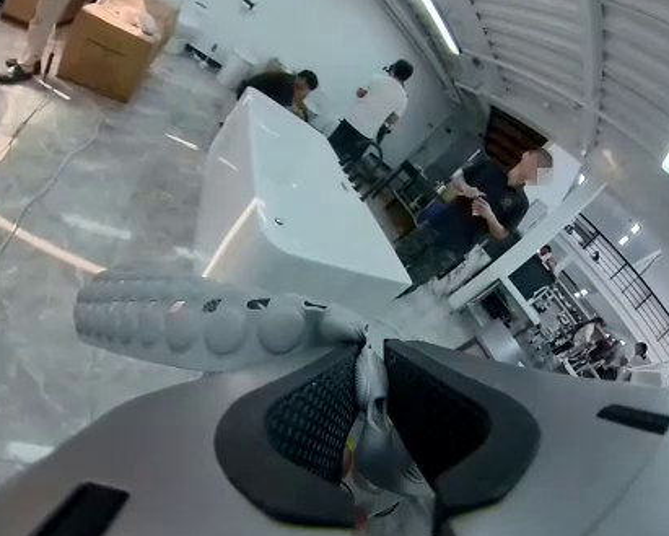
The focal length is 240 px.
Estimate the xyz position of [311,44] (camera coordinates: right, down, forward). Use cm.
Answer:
(-48.3, -344.5, 289.4)

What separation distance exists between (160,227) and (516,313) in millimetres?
3253

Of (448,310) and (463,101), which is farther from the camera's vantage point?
(463,101)

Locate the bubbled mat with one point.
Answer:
[202,318]

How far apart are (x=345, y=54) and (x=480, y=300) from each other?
174.39 inches

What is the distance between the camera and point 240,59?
2381 mm

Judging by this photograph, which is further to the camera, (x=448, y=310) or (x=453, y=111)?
(x=453, y=111)

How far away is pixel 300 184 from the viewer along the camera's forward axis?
1.72 metres

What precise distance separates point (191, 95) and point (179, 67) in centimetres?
74.8

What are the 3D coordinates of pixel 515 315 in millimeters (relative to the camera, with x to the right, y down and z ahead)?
(2042, 631, 2411)

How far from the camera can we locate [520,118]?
265.9 centimetres

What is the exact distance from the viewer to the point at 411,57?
3.37 metres

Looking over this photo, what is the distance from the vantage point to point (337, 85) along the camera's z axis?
11.600 ft

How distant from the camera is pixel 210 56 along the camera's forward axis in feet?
8.66

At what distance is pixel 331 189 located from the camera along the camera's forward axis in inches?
58.08

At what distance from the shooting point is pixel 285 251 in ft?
2.08

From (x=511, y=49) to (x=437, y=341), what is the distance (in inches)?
142.71

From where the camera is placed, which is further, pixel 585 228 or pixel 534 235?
pixel 585 228
